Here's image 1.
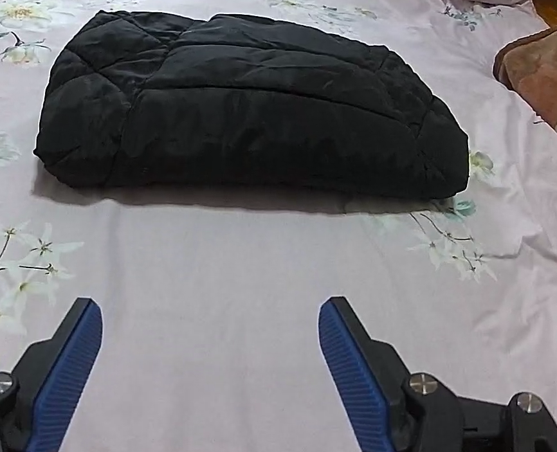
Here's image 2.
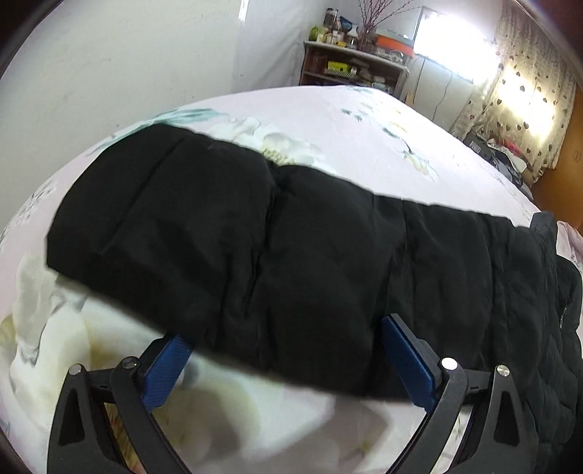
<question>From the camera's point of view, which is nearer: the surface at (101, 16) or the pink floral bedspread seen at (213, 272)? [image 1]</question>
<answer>pink floral bedspread seen at (213, 272)</answer>
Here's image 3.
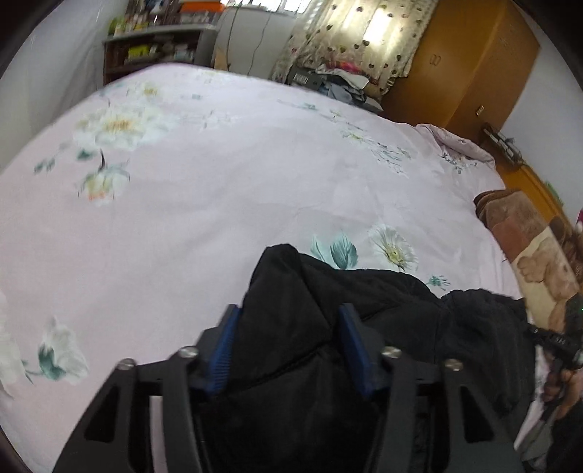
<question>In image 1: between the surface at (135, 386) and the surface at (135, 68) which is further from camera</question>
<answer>surface at (135, 68)</answer>
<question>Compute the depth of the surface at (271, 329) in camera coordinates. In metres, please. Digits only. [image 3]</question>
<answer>0.136</answer>
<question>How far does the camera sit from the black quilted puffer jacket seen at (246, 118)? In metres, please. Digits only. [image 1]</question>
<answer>0.353</answer>
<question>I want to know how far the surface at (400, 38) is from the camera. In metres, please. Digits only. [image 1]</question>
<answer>0.852</answer>
